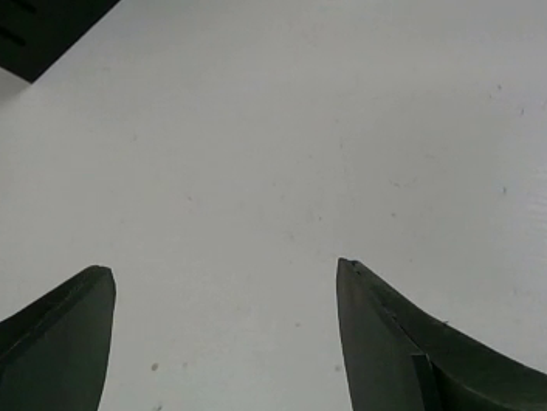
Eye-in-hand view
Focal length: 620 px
does pixel [327, 290] sit closer to the lens than pixel [59, 203] does
Yes or no?
Answer:
Yes
In this picture, how far from the camera is pixel [467, 50], in meters?
Answer:
About 0.354 m
Check: pixel [420, 121] nearer than 0.6 m to camera? Yes or no?
Answer:
Yes
What's the z-distance of pixel [481, 224] from the camera, in meters?
Answer:
About 0.325 m
How far back from the lens is pixel [358, 230], in meters?
Answer:
About 0.357 m
So how far away from us is pixel [360, 22] in this picture, in meters?
Answer:
About 0.395 m
